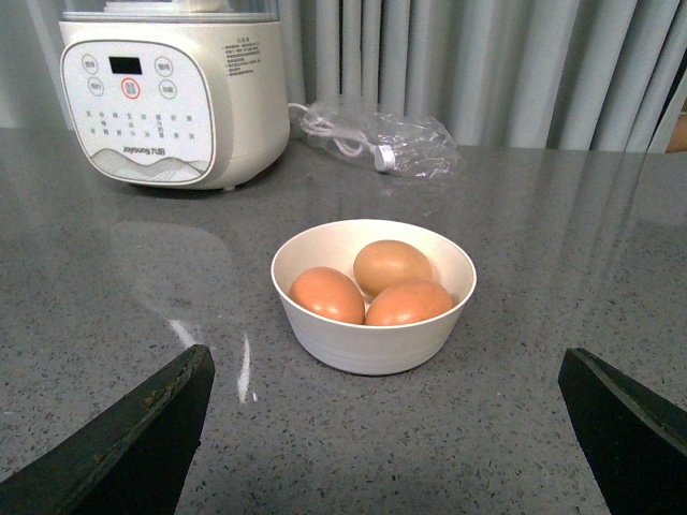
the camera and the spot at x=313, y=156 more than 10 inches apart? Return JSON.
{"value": true}

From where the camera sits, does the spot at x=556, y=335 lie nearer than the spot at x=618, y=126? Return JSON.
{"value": true}

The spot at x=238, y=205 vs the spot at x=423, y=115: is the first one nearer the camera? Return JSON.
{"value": true}

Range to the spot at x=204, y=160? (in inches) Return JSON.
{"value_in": 16.2}

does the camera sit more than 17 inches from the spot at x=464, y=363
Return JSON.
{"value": false}

